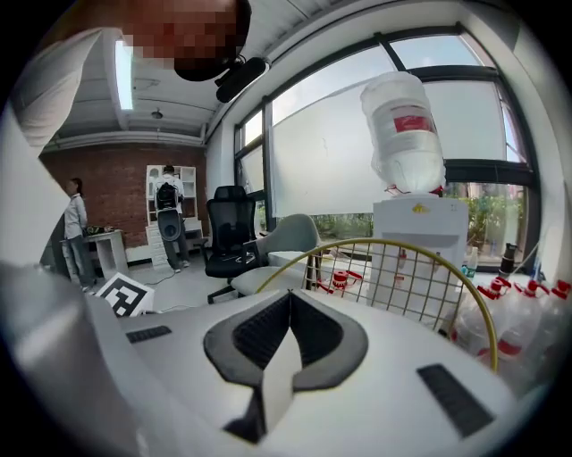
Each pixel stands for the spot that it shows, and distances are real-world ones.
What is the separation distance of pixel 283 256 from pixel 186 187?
2.730m

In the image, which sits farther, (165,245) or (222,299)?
(165,245)

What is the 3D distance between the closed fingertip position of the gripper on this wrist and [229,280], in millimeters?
1588

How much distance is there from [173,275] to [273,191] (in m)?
1.941

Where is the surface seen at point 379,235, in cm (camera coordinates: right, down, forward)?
(28.1, 3.4, 37.0)

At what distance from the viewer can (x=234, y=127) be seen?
220.1 cm

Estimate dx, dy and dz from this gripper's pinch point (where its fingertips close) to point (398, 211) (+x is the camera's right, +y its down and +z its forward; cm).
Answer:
(32.6, -8.9, 22.2)

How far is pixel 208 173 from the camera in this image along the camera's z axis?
2.721 m

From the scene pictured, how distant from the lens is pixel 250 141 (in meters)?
1.955

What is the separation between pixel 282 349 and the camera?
10.89 inches

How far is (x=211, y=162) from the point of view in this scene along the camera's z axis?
2.550 metres

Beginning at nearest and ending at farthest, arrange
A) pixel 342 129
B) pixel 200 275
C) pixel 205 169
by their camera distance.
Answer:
pixel 342 129 → pixel 200 275 → pixel 205 169

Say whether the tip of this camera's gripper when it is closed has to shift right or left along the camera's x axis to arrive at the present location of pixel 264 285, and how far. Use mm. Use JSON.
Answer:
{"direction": "left", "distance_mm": 62}

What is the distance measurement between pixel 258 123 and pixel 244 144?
509mm

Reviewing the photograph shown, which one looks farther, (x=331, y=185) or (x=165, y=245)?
(x=165, y=245)

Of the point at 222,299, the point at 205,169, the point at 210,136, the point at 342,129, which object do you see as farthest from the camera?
the point at 205,169

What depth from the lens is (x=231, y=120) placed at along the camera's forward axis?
2.032 metres

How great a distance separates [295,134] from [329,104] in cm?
49.9

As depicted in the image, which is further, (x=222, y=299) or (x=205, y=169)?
(x=205, y=169)

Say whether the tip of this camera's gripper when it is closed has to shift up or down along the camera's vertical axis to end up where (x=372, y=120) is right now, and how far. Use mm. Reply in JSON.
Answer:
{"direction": "up", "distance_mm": 457}

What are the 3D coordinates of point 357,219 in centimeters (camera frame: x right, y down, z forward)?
(59.7, -4.5, 110.3)

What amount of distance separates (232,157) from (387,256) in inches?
107.40

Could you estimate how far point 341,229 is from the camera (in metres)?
1.221

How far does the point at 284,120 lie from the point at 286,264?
5.944ft

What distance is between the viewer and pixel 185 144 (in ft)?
7.830

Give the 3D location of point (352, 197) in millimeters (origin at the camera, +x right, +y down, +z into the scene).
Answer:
(552, -230, 1089)

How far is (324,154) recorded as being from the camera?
1.203m
